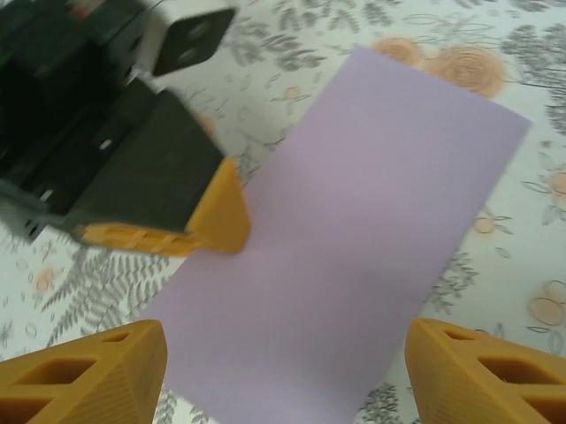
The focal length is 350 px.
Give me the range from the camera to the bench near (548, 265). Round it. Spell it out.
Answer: Fifteen centimetres.
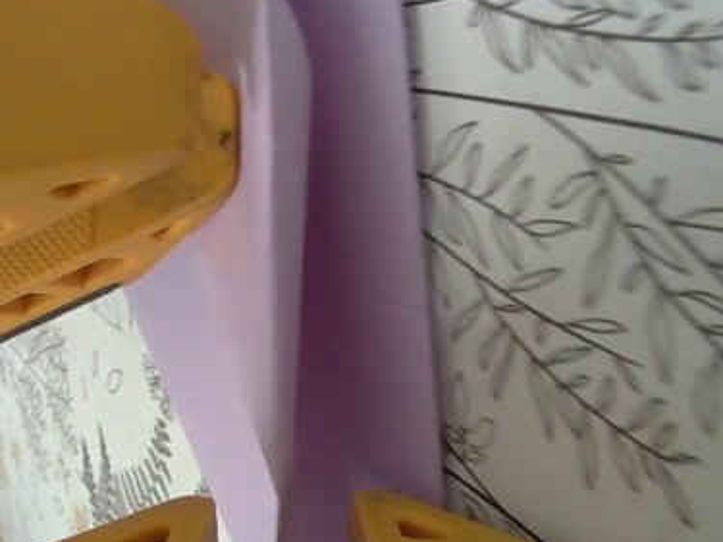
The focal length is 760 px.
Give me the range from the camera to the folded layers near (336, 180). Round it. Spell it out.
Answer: Ten centimetres.
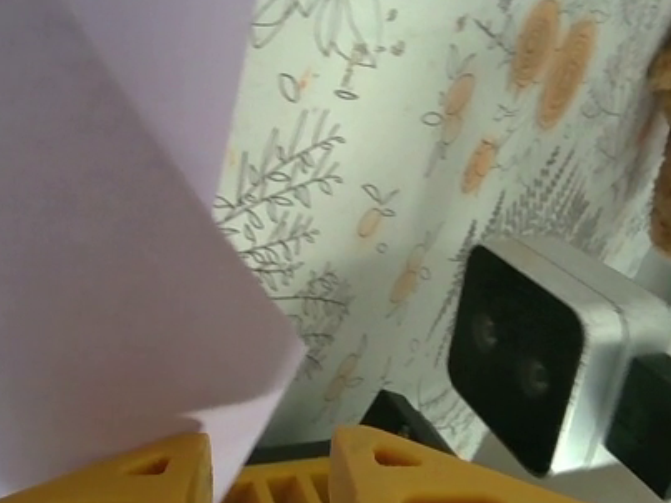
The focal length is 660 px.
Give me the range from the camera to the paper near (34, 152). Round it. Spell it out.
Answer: Eight centimetres.
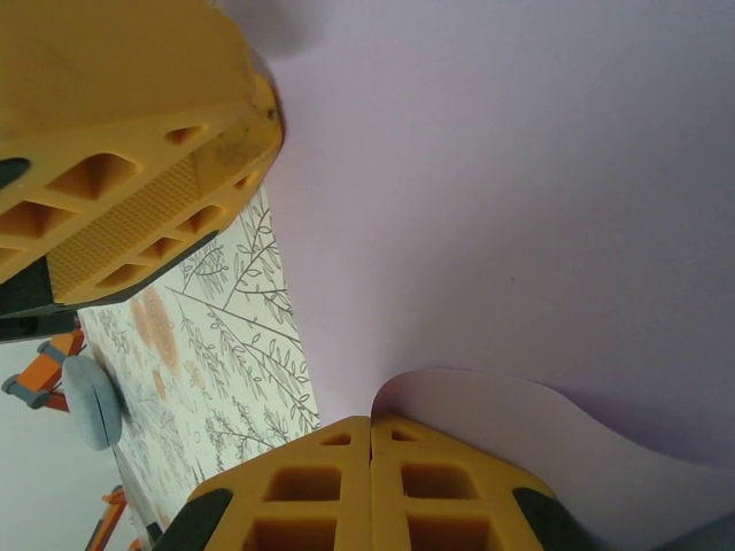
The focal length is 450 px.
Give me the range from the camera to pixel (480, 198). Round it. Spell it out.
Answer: Six centimetres.
